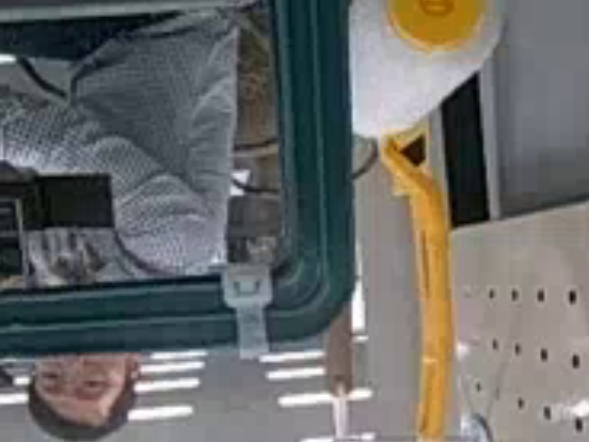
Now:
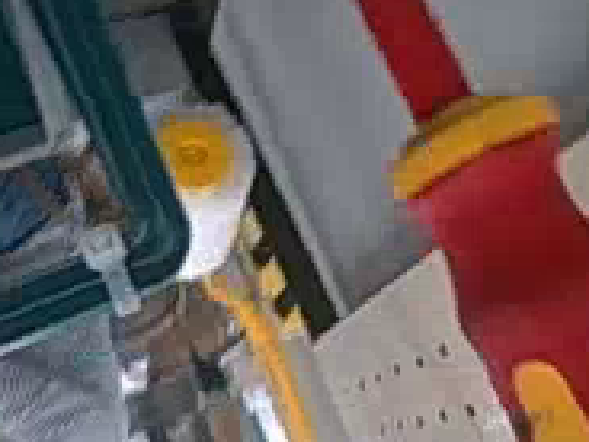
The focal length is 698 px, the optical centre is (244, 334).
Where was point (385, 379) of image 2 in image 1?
[523, 300]
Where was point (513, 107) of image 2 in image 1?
moved
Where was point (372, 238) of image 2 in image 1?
[566, 141]
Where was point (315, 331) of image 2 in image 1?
[458, 219]
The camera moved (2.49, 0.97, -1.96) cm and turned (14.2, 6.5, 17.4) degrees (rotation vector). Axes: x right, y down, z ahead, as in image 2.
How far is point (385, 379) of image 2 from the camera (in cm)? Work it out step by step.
In image 1: (523, 300)
Lens distortion: small
With the camera's turn undone = (523, 300) rotated by (-14.2, -6.5, -17.4) degrees = (440, 402)
Disparity in x = 440 − 385 = 55 px
Pixels from centre = 440 − 244 = 196 px
Depth = (focal length × move right − pixels from centre × move ahead) / disparity = (698 × 2.49 − 196 × (-1.96)) / 55 = (1738.02 − (-384.16)) / 55 = 2122.18 / 55 = 38.6 cm
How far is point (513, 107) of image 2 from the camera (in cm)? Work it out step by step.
In image 1: it moved, so can't triangulate
Estimated depth ≈ 9.0 cm
